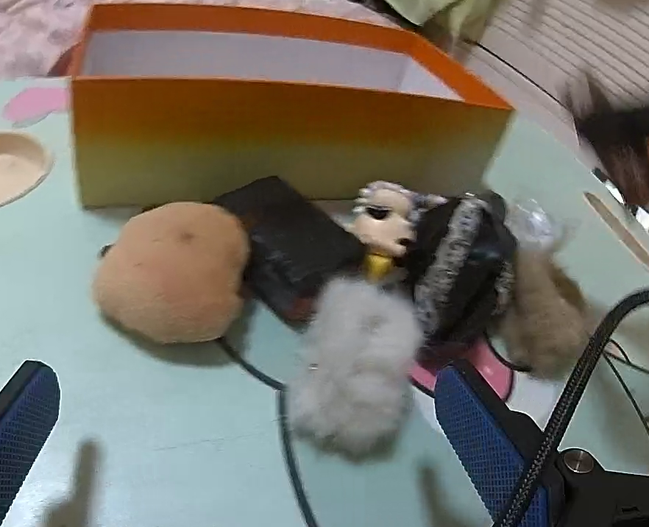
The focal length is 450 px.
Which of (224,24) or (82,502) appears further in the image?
(224,24)

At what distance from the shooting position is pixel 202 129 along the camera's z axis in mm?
177

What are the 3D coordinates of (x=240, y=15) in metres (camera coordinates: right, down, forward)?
(-0.050, -0.161, 0.258)

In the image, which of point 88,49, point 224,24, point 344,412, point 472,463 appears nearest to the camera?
point 472,463

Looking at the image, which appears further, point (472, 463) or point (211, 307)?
point (211, 307)

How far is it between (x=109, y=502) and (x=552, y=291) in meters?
0.191

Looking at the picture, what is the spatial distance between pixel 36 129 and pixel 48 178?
52 mm

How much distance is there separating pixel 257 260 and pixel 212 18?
18.2cm

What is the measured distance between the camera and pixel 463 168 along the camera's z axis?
26.1 cm

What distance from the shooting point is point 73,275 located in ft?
0.526

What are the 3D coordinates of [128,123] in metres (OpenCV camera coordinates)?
(-0.077, -0.056, 0.161)

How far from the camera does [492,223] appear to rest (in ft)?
0.525

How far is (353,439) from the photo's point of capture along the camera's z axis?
0.441 ft

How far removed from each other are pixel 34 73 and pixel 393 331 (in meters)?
0.574

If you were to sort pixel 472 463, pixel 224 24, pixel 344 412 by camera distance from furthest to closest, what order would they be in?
1. pixel 224 24
2. pixel 344 412
3. pixel 472 463

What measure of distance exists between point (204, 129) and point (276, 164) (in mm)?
41

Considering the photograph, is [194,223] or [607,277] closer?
[194,223]

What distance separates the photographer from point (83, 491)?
108 millimetres

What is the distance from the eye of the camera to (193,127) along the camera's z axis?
175mm

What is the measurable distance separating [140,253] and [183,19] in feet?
0.610

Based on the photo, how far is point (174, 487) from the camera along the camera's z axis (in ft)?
0.391

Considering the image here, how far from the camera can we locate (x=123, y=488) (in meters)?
0.113

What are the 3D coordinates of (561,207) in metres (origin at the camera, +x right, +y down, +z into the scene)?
(0.187, -0.039, 0.317)
